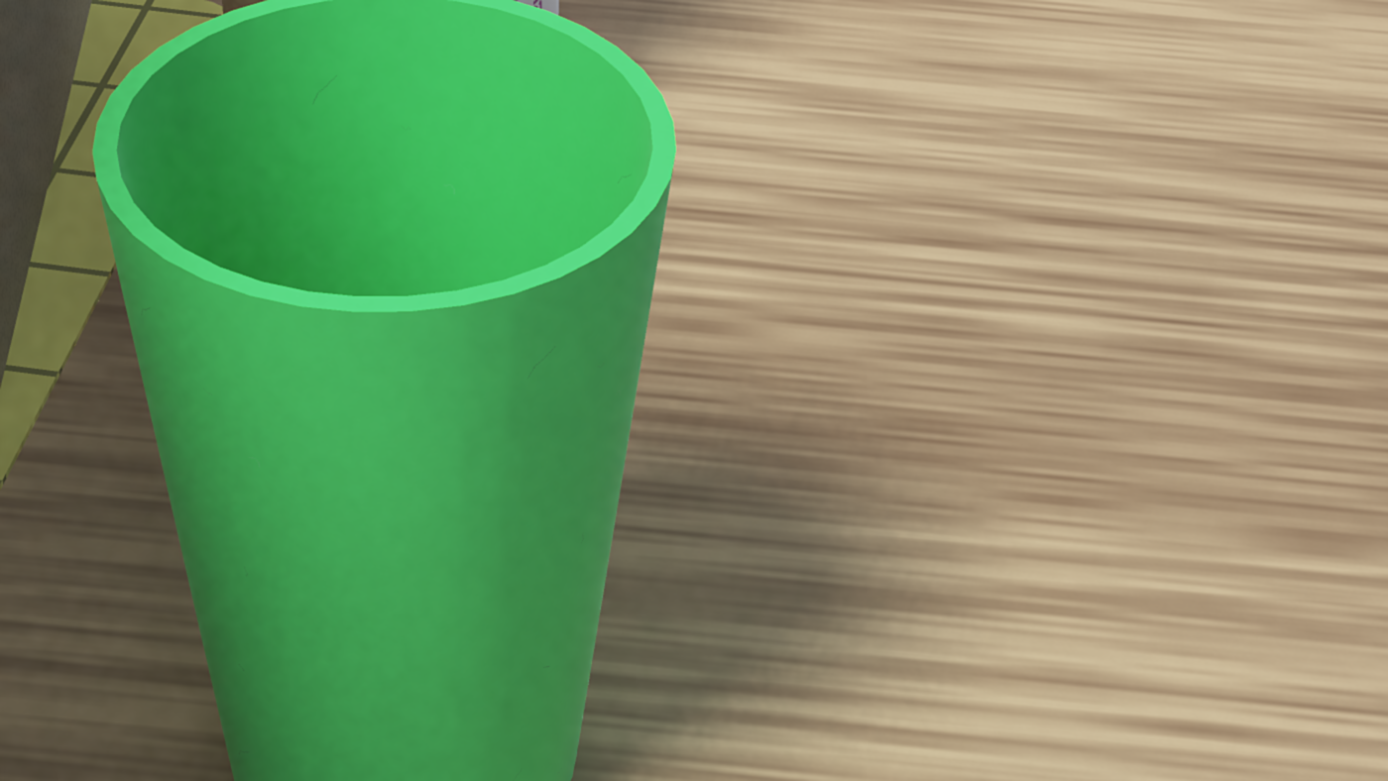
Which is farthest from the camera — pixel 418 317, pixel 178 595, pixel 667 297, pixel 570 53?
pixel 667 297

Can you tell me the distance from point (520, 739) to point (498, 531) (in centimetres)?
4.6

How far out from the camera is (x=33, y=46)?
0.547 metres

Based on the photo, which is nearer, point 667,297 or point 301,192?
point 301,192

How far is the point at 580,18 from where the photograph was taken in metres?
0.620

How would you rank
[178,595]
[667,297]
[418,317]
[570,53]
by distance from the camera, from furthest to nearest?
[667,297]
[178,595]
[570,53]
[418,317]

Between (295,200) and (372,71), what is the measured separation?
0.072 ft

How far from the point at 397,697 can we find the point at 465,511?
0.119 ft

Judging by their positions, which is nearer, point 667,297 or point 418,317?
point 418,317

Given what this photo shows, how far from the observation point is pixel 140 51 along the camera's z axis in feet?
1.976

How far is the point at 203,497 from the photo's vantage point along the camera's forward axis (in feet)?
1.294

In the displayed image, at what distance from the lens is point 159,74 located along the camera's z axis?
1.304ft

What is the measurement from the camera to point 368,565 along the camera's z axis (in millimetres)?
389

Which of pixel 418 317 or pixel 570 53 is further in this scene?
pixel 570 53

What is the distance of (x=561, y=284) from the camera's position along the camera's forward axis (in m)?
0.366

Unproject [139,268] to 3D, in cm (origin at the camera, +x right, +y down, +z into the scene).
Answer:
(-6.8, -1.5, 37.2)

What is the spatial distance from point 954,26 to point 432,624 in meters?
0.264

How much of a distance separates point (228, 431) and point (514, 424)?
36mm

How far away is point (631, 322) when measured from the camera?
38.7cm

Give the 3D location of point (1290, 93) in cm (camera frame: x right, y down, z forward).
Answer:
(12.0, -6.0, 60.9)

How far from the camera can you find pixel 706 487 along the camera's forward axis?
507 mm

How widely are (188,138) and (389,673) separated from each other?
0.077m

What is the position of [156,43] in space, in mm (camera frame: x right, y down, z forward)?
(-108, -70, 605)
